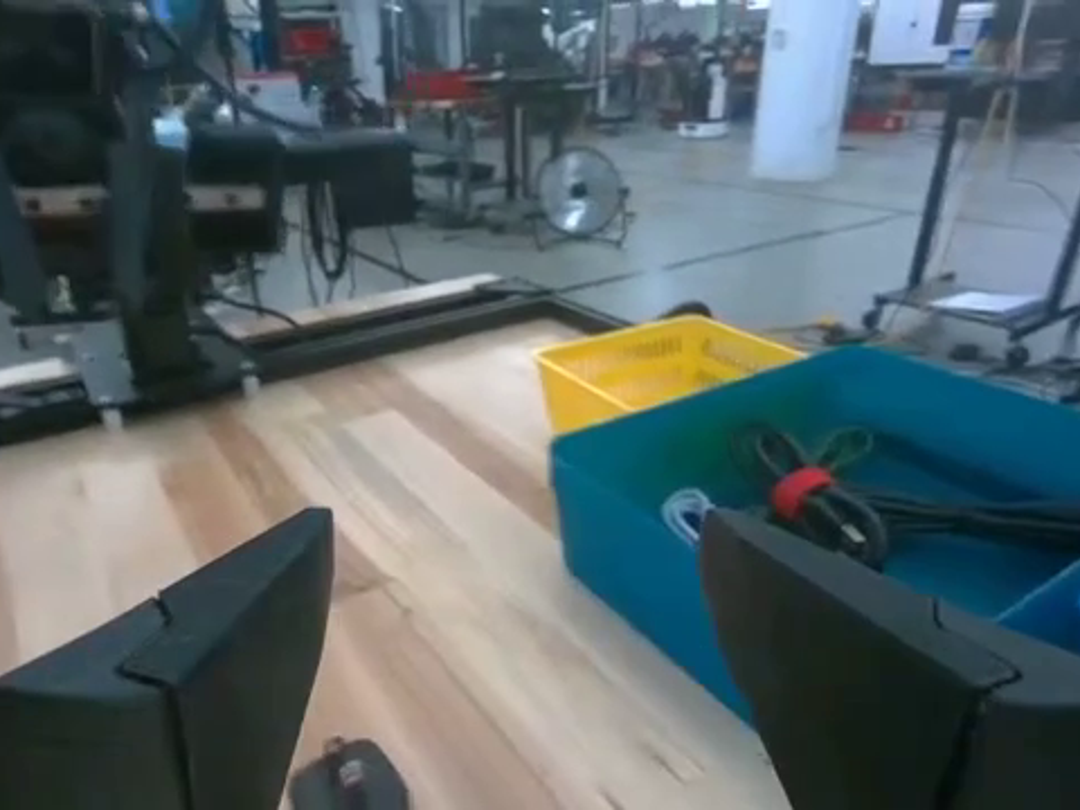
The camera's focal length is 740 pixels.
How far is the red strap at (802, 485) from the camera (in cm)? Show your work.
Physical size ≈ 3.3 cm
Edges: (775, 512), (821, 468)
Size in pixels = √((821 − 775)² + (512 − 468)²) = 64 px
Depth = focal length × physical size / size in pixels = 740 × 3.3 / 64 = 38.2 cm
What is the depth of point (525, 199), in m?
4.801
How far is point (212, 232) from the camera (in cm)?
34.8
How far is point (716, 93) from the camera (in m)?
4.677
